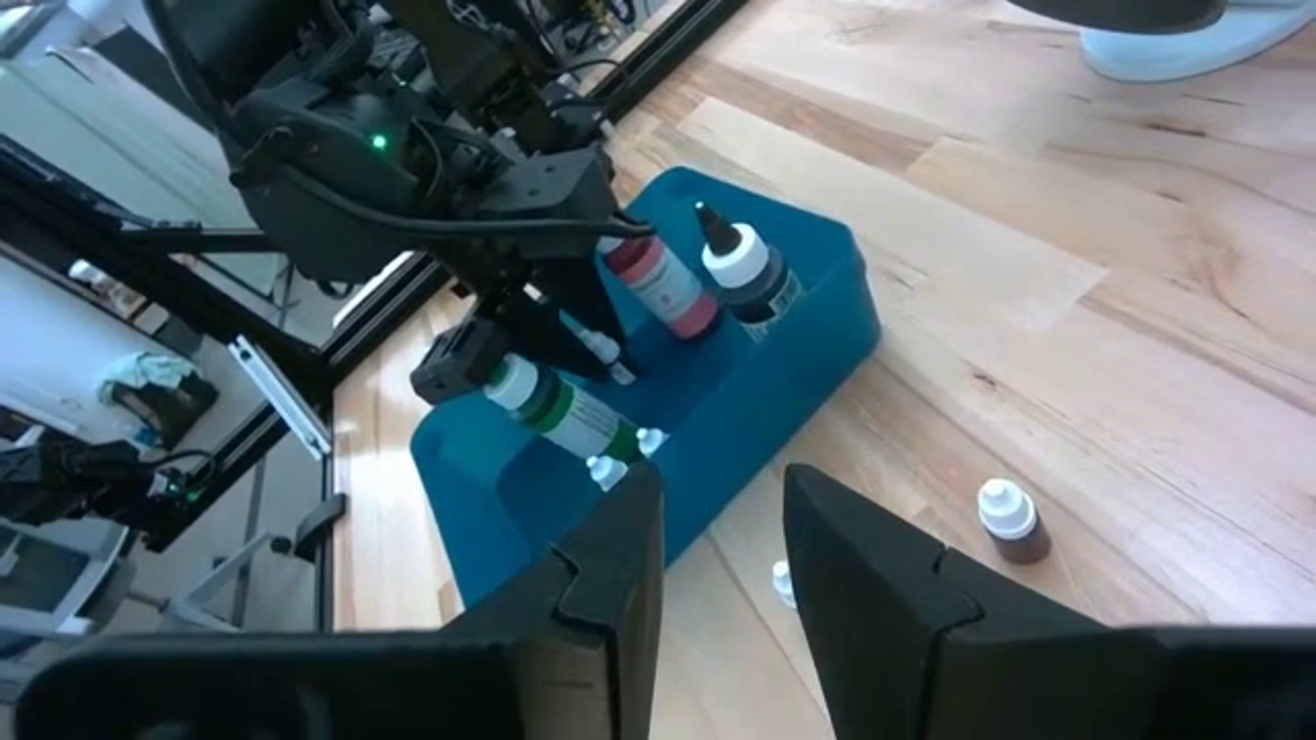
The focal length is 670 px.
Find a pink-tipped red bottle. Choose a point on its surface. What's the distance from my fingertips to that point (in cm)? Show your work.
Where the fingertips would meet: at (725, 488), depth ≈ 10.9 cm
Pink-tipped red bottle: at (642, 260), depth ≈ 39.0 cm
Ahead = object depth - fingertip depth = 39.0 - 10.9 = 28.1 cm
Right of the fingertips ≈ -2.1 cm
Down from the fingertips ≈ -8.5 cm
Total distance = sqrt(ahead^2 + right^2 + down^2) = sqrt(28.1^2 + (-2.1)^2 + (-8.5)^2) = 29.4 cm
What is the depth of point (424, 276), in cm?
72.6
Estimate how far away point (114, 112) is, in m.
3.90
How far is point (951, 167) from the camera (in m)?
0.39
